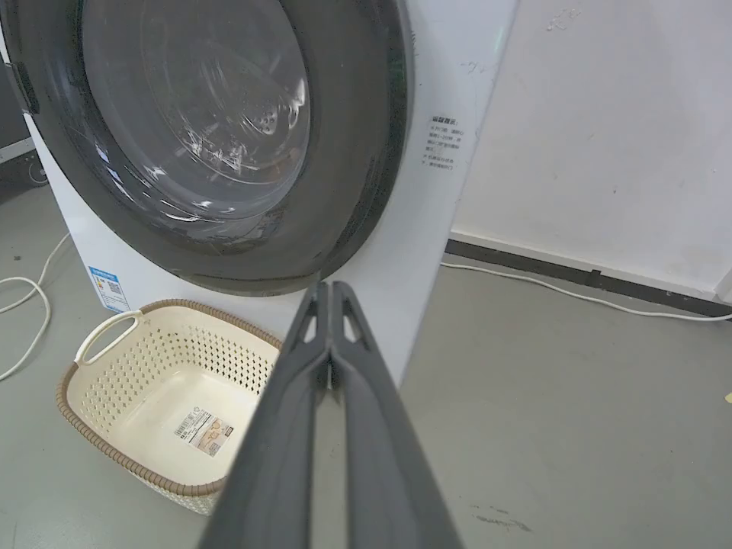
Operator: Give me the direct distance from the surface at <12, 383> to the surface at <431, 375>.
A: 41.4 centimetres
B: 76.8 centimetres
C: 264.7 centimetres
D: 142.6 centimetres
Robot: B
Operator: Is it the surface at <526, 250> or the surface at <474, 508> that's closer to the camera?
A: the surface at <474, 508>
B: the surface at <526, 250>
Robot: A
Operator: Is the surface at <44, 59> or the surface at <449, 360> the nearer one?
A: the surface at <44, 59>
B: the surface at <449, 360>
Robot: A
Operator: Does the camera see the surface at <12, 383> at a greater distance than the surface at <231, 235>?
A: No
B: Yes
Robot: B
Operator: In this picture, how far from the camera is the surface at <431, 375>?
A: 40.6 centimetres
B: 73.4 centimetres
Robot: B
Operator: If I drew a straight line from the surface at <526, 250> to the surface at <44, 59>, how long would it be?
A: 198.8 centimetres
B: 98.8 centimetres
Robot: B
